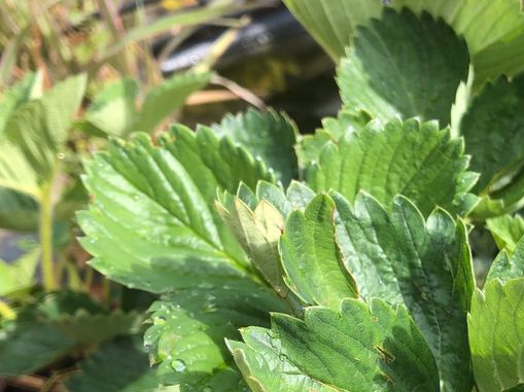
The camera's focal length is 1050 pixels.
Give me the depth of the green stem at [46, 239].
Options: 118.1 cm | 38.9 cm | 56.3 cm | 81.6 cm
38.9 cm
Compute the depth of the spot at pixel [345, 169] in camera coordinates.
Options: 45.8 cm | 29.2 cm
29.2 cm
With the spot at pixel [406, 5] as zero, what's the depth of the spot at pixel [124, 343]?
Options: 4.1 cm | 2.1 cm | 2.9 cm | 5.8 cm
5.8 cm
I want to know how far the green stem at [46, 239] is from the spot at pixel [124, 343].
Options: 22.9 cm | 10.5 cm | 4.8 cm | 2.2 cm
4.8 cm
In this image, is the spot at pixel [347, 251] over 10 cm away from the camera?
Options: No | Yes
Yes
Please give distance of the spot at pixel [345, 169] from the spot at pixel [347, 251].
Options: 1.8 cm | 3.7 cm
3.7 cm
